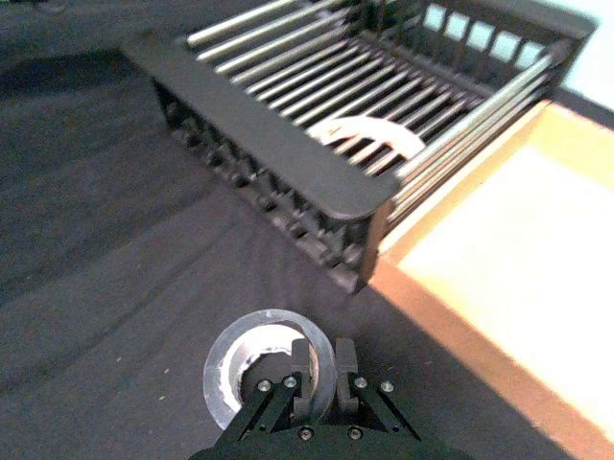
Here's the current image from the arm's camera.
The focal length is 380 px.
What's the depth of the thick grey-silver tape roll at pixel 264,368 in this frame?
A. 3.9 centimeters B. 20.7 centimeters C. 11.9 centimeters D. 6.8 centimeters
B
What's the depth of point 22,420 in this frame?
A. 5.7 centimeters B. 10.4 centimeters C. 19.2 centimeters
C
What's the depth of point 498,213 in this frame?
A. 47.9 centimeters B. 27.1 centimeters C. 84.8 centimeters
B
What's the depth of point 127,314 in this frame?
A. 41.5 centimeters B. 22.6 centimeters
B
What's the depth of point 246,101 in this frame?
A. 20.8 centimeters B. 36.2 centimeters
A
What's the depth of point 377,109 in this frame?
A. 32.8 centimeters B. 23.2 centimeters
A
